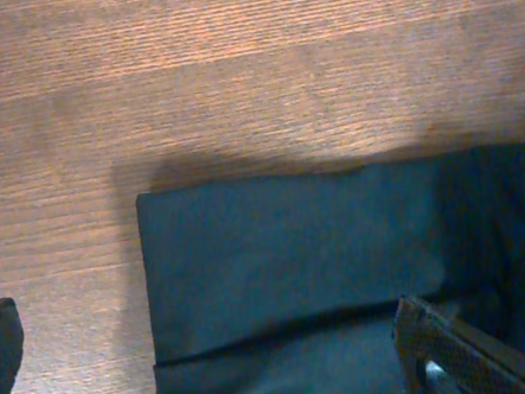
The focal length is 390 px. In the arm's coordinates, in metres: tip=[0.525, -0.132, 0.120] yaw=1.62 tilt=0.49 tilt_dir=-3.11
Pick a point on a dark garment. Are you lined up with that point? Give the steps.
Dark garment: pixel (287, 256)
Where the gripper would land: (206, 249)
Gap right in the picture ≈ 0.046 m
Gap up in the picture ≈ -0.003 m
Picture right, in the arm's axes = (cos(yaw), sin(yaw)) = (cos(1.62), sin(1.62)) = (-0.049, 0.999)
Picture up, in the arm's axes = (-sin(yaw), cos(yaw)) = (-0.999, -0.049)
Move = gap right · picture right + gap up · picture up = 0.046 · (-0.049, 0.999) + (-0.003) · (-0.999, -0.049) = (0.001, 0.046) m
New position = tip + move = (0.525, -0.132) + (0.001, 0.046) = (0.526, -0.086) m
Length of the move = √(0.001² + 0.046²) = 0.046 m
Lined up (within 0.02 m)? 0.046 ≥ 0.02, so no
